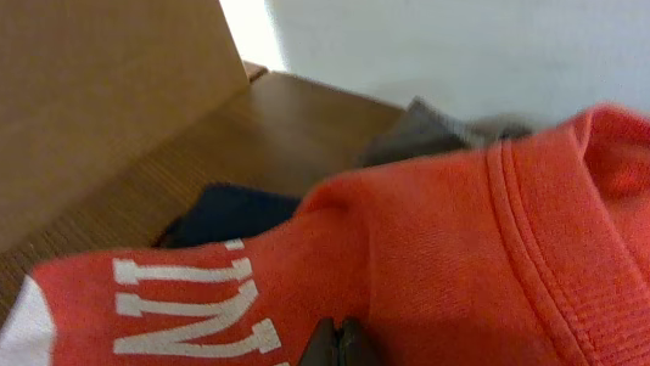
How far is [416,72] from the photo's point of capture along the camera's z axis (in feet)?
0.839

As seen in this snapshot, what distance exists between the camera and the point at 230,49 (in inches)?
12.72

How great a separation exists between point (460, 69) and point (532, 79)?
0.041m

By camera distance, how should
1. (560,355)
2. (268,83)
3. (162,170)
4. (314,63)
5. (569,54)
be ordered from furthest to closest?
1. (268,83)
2. (314,63)
3. (162,170)
4. (569,54)
5. (560,355)

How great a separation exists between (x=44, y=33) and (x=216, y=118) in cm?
11.8

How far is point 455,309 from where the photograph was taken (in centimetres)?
8.6

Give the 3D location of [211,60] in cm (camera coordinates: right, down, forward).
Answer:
(-8.8, -9.5, 31.4)

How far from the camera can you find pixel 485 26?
20.7cm

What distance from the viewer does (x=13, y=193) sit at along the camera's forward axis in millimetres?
249

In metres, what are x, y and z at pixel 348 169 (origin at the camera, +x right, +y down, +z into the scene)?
(0.015, -0.008, 0.246)

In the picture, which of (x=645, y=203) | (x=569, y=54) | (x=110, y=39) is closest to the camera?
(x=645, y=203)

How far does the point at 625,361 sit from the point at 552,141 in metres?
0.056

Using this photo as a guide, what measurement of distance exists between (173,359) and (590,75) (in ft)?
0.694

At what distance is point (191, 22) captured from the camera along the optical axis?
293mm

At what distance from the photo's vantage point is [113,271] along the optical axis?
12.0 centimetres

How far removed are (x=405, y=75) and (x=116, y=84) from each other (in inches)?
7.59

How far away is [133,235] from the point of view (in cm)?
24.3

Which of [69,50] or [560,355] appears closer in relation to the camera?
[560,355]

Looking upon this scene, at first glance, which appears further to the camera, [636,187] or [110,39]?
[110,39]

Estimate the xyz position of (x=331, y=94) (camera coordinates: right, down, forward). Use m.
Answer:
(0.006, -0.069, 0.312)

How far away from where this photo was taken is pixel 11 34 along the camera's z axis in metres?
0.224

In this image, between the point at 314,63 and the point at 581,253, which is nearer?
the point at 581,253

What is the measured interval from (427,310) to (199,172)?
22.0 centimetres
